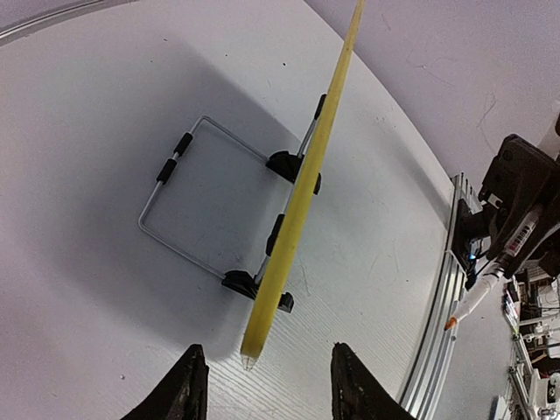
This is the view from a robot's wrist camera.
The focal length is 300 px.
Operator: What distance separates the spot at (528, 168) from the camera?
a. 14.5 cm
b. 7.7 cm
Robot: a
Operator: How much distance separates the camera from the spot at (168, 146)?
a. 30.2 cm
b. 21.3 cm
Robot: a
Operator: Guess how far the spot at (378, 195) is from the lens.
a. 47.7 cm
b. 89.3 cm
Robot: a
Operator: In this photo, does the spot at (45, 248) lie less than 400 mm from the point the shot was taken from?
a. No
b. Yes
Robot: b
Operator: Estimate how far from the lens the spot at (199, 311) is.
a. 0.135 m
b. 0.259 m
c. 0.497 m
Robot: b
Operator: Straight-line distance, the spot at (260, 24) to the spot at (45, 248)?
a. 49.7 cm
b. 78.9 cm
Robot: a
